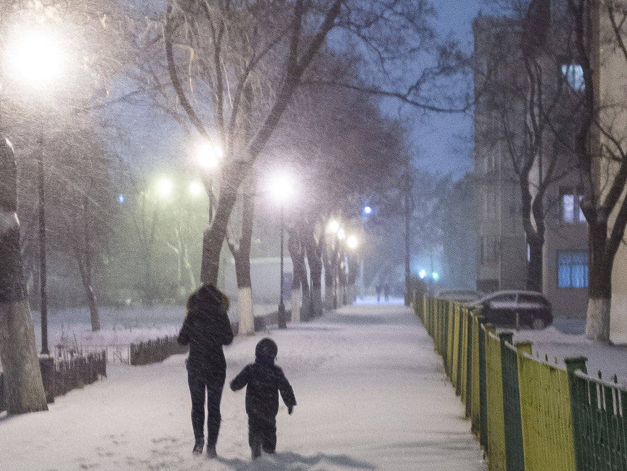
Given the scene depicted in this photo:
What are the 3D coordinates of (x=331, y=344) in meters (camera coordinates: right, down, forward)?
(0.50, 3.14, 30.35)

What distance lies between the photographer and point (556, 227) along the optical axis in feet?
177

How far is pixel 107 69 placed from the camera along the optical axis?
19894 mm

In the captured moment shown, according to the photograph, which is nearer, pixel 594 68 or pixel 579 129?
pixel 579 129

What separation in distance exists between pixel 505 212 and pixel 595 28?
82.1 ft

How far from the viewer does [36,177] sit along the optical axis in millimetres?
37905

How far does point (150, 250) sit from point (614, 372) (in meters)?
55.6

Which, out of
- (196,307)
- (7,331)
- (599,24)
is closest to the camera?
(196,307)

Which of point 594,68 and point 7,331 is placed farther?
point 594,68

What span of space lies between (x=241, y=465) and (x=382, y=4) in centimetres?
1509

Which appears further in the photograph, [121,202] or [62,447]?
[121,202]

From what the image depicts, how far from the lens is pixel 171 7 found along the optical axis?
888 inches

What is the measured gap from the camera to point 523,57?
37.1 metres

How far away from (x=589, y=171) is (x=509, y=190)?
32129mm

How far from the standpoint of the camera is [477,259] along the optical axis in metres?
73.8

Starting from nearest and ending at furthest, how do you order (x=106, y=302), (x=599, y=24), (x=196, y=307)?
(x=196, y=307)
(x=599, y=24)
(x=106, y=302)

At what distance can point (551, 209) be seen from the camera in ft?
175

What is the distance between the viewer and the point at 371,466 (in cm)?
1010

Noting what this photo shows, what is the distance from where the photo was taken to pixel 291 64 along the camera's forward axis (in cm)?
2345

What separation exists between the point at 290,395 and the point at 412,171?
174 ft

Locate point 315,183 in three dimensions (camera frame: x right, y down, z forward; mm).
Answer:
(54, -2161, 43196)

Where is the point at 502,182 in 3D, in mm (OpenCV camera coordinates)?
(10661, -3070, 60581)

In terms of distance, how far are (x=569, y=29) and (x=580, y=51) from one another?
17.7 feet
